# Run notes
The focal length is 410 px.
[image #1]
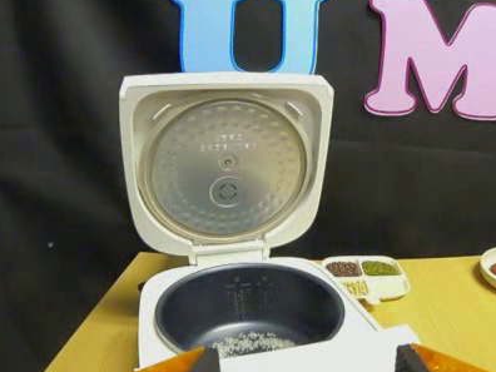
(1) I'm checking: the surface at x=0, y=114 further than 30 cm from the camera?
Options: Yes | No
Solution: Yes
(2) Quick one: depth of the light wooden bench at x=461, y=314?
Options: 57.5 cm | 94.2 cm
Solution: 57.5 cm
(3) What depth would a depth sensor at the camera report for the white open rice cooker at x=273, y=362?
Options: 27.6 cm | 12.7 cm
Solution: 27.6 cm
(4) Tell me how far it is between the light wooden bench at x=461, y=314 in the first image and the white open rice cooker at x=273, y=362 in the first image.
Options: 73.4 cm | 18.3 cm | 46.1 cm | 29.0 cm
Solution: 46.1 cm
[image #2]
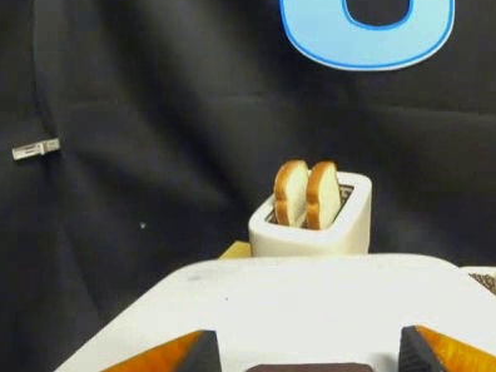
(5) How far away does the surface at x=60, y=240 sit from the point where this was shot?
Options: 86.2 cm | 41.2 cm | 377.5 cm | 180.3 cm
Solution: 86.2 cm
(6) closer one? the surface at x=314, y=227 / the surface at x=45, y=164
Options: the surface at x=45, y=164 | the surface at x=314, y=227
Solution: the surface at x=314, y=227
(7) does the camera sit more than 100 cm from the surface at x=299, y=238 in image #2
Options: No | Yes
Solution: No
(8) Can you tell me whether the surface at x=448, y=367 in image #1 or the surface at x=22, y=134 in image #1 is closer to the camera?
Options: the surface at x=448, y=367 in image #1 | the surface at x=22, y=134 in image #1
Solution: the surface at x=448, y=367 in image #1
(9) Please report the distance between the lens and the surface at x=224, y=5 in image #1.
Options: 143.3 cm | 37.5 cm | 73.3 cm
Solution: 73.3 cm
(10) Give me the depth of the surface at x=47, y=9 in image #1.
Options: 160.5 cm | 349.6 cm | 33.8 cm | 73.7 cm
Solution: 73.7 cm
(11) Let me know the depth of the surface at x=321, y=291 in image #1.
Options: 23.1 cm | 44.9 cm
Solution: 44.9 cm
